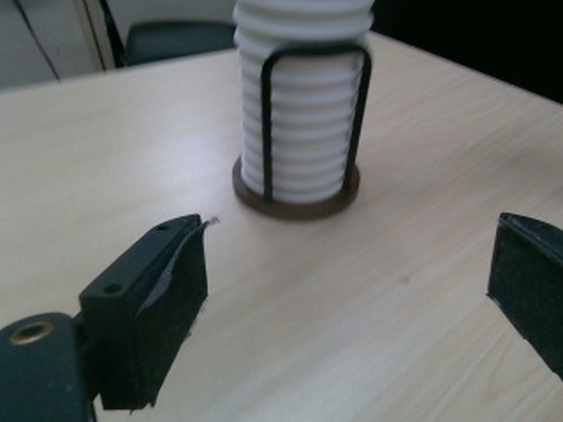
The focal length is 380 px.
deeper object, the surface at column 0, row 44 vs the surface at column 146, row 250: the surface at column 0, row 44
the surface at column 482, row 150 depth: 37.8 centimeters
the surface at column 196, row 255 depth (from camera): 9.4 centimeters
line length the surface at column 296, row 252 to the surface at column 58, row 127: 28.4 centimeters
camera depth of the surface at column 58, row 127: 39.4 centimeters
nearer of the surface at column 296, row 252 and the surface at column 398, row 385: the surface at column 398, row 385
